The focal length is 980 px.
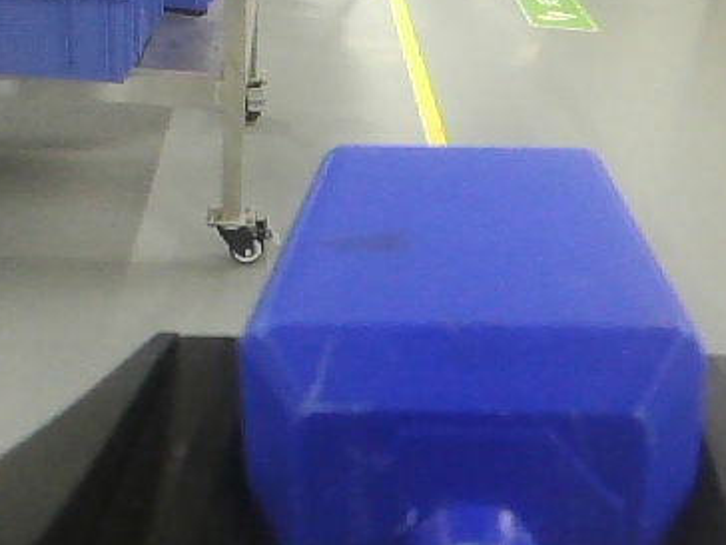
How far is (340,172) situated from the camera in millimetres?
123

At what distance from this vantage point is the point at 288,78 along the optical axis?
2.79 meters

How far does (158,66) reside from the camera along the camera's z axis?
73.06 inches

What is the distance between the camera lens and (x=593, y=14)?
11.585ft

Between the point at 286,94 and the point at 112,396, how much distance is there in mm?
2652

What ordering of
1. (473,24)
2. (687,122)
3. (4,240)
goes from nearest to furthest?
1. (4,240)
2. (687,122)
3. (473,24)

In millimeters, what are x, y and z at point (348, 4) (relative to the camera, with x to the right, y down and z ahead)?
(-52, -930, 3363)

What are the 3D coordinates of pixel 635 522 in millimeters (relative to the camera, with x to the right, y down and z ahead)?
(24, 22, 87)

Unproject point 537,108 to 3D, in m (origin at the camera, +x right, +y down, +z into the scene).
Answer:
(0.503, -0.471, 2.767)

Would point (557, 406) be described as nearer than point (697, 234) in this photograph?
Yes

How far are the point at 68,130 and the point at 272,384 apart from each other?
2402mm

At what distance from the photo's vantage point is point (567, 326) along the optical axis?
87 millimetres

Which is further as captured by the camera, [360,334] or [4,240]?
[4,240]

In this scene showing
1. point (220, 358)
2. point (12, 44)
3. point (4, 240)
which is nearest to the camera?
point (220, 358)

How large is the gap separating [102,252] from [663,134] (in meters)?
1.57

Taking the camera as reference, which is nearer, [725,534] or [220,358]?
[725,534]

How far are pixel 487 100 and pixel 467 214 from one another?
2.74 m

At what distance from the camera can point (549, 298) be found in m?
0.09

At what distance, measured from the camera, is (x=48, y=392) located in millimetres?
1637

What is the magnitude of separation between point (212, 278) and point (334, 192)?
184.4 cm

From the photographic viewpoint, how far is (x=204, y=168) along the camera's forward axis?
2.27 meters

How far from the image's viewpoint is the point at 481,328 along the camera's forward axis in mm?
88

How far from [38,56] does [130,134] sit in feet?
2.18
